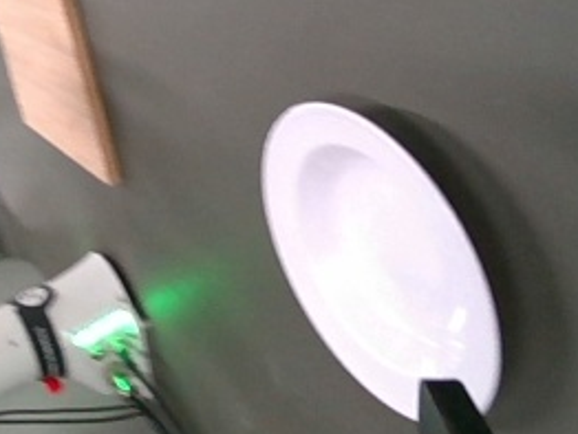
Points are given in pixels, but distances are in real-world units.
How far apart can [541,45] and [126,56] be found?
0.54 m

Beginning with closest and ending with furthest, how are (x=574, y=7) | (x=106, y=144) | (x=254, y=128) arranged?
(x=574, y=7)
(x=254, y=128)
(x=106, y=144)

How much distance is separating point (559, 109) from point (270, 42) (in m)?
0.25

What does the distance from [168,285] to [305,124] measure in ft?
1.66

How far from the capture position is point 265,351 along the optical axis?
84.2 cm

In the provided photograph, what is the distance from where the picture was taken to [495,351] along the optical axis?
1.586 ft

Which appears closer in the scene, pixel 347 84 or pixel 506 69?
pixel 506 69

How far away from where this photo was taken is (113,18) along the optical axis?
2.766 ft

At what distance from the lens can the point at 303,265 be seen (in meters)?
0.65

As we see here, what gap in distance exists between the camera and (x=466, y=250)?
0.47 meters

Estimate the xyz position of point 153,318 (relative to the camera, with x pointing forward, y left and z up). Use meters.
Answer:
(1.123, 0.178, -0.130)

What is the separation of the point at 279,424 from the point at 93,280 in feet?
1.35

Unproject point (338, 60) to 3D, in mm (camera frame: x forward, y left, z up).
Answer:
(551, -32, 102)

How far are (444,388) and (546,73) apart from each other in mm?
298

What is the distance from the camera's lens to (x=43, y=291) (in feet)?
3.85

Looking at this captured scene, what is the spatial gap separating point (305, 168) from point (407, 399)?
16.6 centimetres

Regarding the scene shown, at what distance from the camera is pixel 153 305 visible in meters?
1.10

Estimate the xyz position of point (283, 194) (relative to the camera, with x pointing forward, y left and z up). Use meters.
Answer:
(0.624, 0.005, 0.017)

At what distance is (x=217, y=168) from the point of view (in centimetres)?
77.4

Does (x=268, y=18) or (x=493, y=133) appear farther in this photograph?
(x=268, y=18)

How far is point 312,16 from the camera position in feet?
1.82

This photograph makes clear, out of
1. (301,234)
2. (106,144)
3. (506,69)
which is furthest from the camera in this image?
(106,144)

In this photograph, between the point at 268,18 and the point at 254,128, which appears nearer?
the point at 268,18
